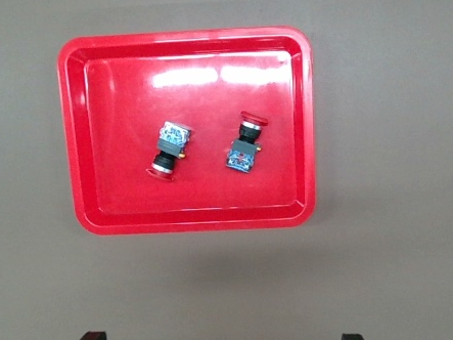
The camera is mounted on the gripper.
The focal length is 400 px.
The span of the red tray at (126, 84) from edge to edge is 33 cm.
